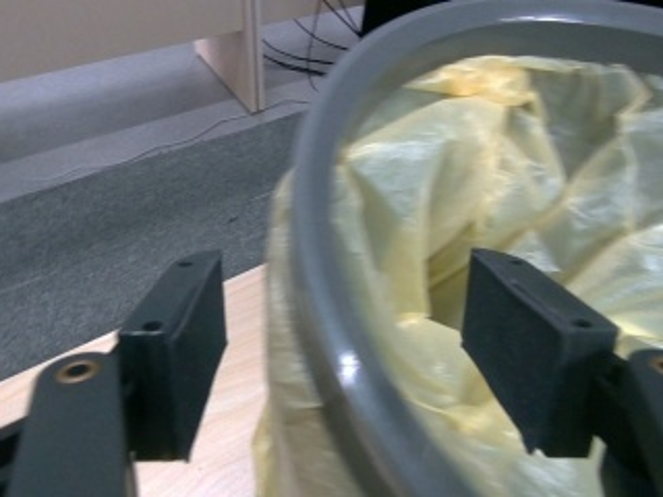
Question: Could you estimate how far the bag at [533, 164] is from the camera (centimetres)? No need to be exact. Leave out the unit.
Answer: 22

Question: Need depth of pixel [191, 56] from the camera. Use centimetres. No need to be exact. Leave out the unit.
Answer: 198

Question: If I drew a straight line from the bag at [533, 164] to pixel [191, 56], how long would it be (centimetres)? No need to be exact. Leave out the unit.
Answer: 208

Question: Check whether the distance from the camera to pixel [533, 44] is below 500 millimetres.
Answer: yep

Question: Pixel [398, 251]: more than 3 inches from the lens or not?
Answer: yep

